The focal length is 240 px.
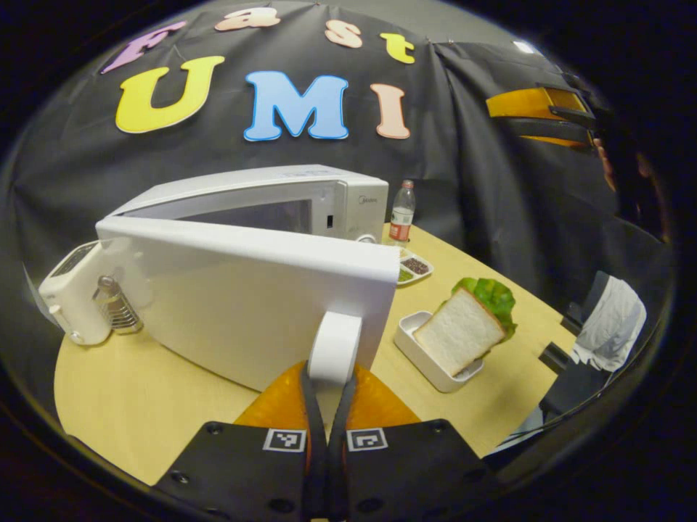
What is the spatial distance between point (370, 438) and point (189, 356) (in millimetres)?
309

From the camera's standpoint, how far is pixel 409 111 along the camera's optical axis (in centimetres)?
75.0

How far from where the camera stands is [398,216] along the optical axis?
64.0 cm

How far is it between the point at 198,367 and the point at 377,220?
1.335ft

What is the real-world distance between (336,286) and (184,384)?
334 mm

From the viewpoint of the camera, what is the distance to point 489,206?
2.811ft

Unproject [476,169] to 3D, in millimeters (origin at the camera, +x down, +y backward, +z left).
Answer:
(-450, -827, -568)

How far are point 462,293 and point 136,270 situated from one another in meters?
0.41

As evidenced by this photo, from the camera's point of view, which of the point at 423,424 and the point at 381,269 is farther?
the point at 381,269

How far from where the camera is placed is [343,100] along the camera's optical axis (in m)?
0.62

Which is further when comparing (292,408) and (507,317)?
(507,317)

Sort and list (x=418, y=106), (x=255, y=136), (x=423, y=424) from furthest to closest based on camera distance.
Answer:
1. (x=418, y=106)
2. (x=255, y=136)
3. (x=423, y=424)

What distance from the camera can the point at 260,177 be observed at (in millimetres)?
339

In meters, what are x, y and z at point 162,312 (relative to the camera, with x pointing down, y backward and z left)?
(0.064, -0.187, 0.201)

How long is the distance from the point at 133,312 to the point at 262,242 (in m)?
0.42

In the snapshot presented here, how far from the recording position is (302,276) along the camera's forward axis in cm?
12.3

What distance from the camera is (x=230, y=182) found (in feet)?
0.99

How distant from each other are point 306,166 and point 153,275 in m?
0.45

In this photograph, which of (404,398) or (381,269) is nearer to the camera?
(381,269)

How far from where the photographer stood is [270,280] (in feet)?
0.42

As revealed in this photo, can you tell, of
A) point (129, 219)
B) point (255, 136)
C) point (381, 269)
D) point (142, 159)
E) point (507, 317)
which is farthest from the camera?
point (255, 136)

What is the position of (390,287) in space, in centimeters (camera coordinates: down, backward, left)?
(1.5, -11.7, -2.2)

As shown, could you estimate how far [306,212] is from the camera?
1.241 ft
